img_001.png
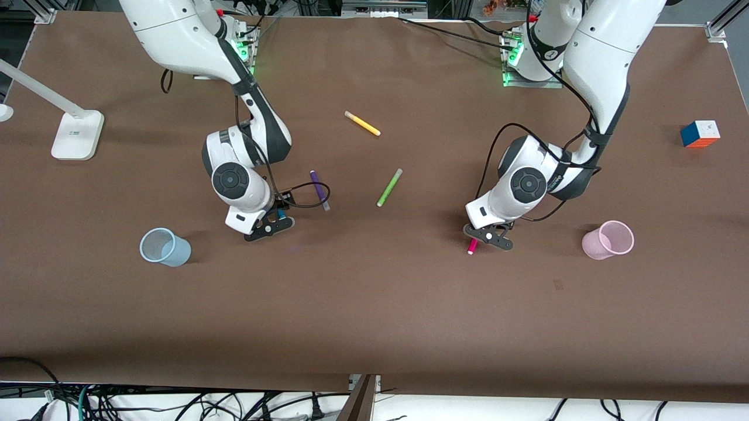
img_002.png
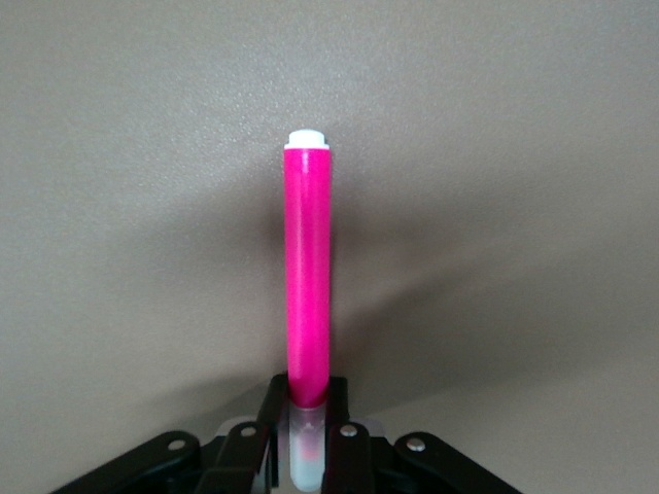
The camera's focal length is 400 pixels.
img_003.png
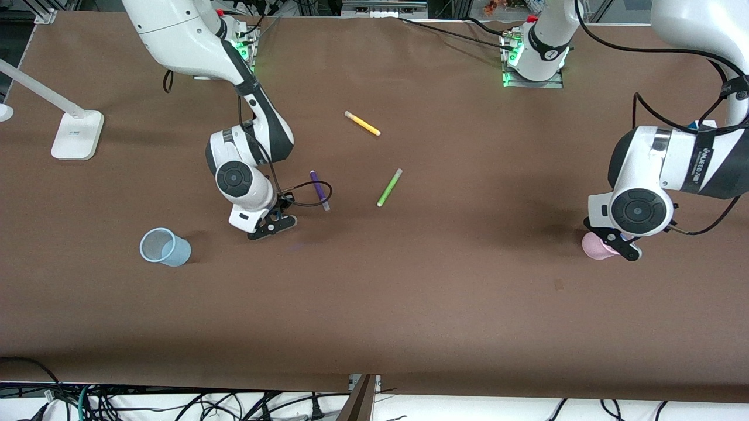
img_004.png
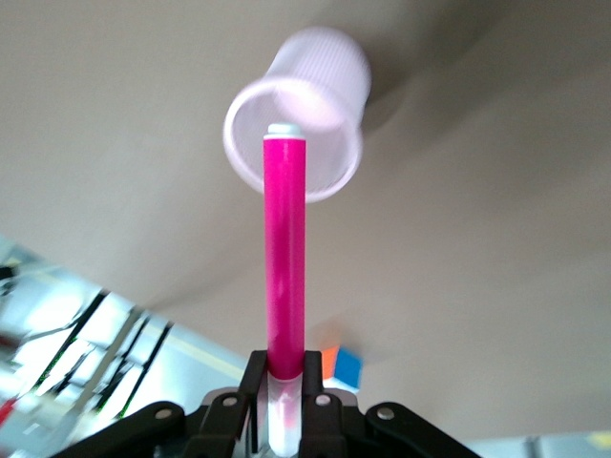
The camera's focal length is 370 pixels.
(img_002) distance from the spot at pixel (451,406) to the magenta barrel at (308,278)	7.7 cm
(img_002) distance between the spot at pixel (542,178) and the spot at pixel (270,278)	10.0 cm
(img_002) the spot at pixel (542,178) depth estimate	13.6 cm
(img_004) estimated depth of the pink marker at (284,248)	12.9 cm
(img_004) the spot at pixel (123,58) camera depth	31.6 cm
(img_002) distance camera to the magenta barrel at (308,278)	13.0 cm
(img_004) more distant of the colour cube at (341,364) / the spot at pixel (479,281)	The colour cube at (341,364)
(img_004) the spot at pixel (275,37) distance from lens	27.8 cm
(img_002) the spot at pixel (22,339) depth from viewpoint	14.1 cm
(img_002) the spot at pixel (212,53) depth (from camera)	12.5 cm
